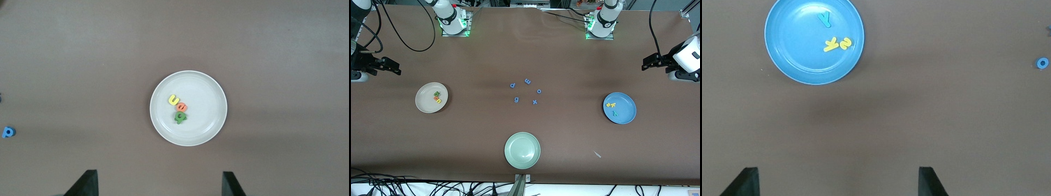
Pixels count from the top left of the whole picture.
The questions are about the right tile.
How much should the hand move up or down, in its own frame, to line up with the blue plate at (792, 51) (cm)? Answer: 6.7 centimetres up
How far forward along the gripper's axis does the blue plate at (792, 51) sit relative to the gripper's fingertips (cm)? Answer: around 40.2 centimetres
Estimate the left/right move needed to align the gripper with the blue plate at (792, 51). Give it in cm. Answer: 12.3 centimetres left
